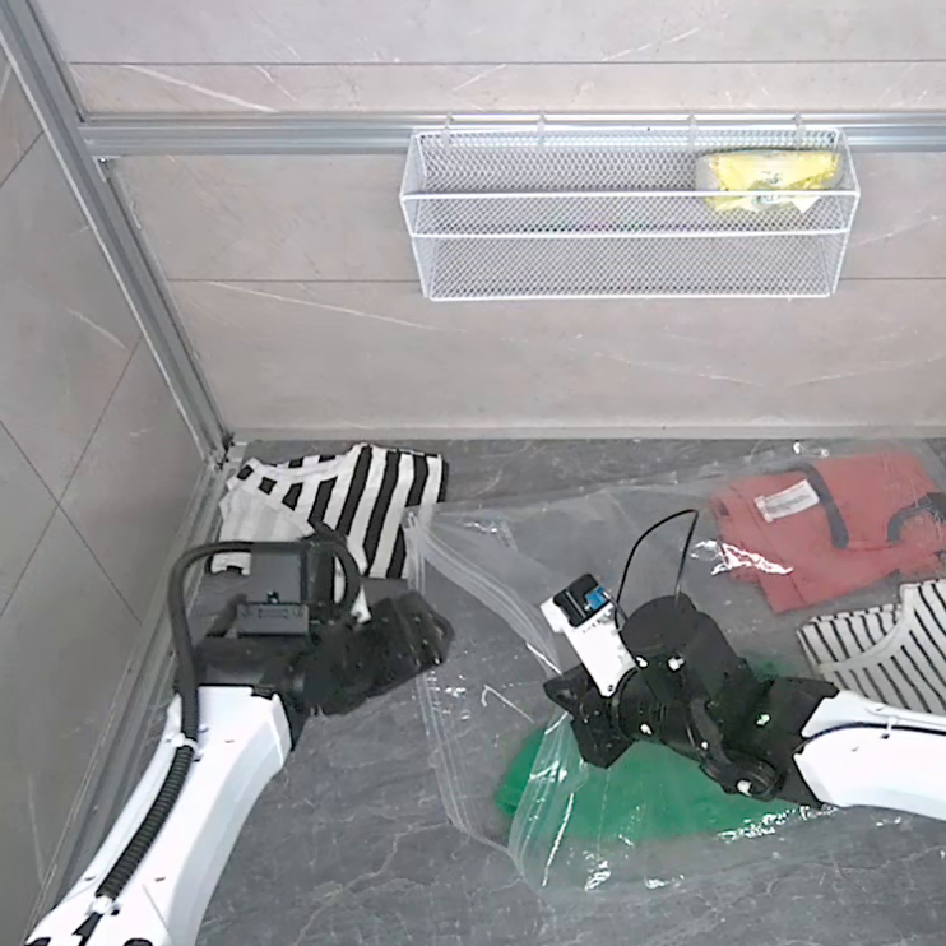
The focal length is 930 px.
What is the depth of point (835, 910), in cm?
84.8
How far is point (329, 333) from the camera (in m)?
1.148
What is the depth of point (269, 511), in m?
1.139
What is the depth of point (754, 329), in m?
1.143
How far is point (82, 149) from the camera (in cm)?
93.4
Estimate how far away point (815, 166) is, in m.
0.855
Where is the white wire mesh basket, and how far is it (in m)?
(704, 209), 0.908 m
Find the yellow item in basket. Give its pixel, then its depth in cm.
(741, 176), 85.6 cm
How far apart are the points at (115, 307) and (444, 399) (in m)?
0.394
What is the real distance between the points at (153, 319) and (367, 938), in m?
0.733
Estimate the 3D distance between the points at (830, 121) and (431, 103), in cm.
39.8
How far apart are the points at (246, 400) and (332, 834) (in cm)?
61.5
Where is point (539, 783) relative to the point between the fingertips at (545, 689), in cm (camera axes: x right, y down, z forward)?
-0.4, 8.4, -0.3
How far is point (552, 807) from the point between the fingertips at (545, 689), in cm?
10.3
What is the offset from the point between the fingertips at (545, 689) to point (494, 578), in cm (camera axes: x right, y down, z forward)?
-5.3, -9.6, 5.5
